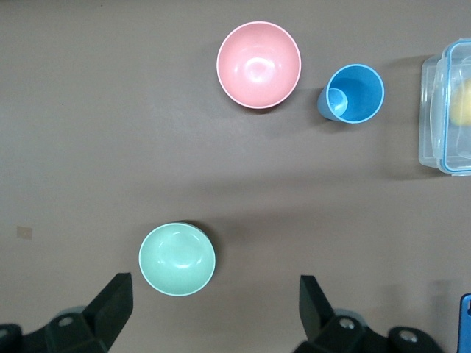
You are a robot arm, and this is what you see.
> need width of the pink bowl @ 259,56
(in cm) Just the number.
13.4
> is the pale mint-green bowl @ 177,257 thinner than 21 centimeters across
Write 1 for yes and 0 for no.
1
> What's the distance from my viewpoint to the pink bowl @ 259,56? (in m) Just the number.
0.485
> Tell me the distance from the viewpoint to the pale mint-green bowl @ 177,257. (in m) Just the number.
0.543
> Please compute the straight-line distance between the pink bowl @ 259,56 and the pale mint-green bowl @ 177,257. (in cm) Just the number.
39.3
